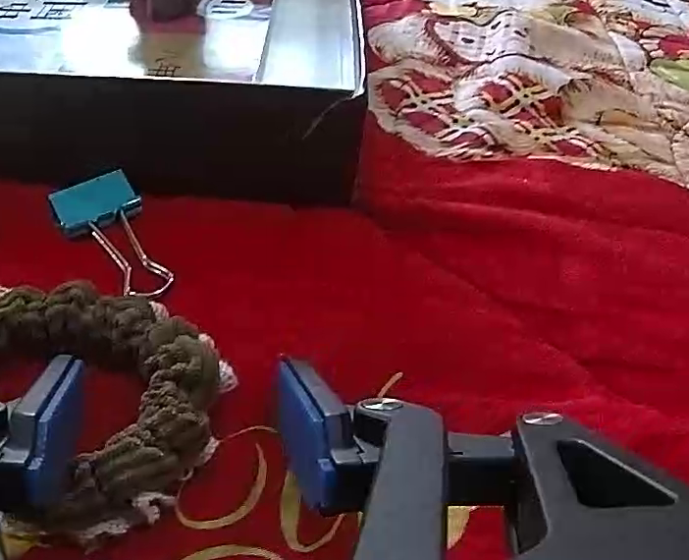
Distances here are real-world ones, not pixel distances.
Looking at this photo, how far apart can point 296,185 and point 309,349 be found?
0.204 feet

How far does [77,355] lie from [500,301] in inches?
4.69

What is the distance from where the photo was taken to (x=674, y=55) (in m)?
0.37

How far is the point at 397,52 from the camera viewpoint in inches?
13.02

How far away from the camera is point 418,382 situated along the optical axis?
0.19 meters

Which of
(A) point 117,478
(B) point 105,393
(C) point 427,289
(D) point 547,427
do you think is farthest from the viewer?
(C) point 427,289

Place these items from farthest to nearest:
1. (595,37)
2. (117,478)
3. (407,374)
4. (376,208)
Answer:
(595,37) > (376,208) > (407,374) > (117,478)

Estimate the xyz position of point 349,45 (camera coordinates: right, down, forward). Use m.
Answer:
(0.004, -0.093, 0.283)

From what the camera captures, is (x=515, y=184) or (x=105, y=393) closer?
(x=105, y=393)

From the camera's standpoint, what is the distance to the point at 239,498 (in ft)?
0.51

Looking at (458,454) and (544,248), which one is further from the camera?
(544,248)

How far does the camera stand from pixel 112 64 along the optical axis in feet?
0.95

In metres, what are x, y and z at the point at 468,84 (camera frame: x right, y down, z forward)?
(0.056, -0.084, 0.311)

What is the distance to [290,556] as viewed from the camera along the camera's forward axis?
0.480 feet

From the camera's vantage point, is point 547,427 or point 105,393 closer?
point 547,427

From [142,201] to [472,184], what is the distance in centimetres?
11.2

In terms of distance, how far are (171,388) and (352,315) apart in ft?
0.21

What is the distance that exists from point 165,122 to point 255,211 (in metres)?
0.04

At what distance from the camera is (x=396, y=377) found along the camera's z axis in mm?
188

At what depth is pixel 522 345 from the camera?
0.20 metres

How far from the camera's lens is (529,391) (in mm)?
188

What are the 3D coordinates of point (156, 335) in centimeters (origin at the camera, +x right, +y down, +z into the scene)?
(-4.4, 1.3, 16.7)

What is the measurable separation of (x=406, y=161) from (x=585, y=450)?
0.602 feet
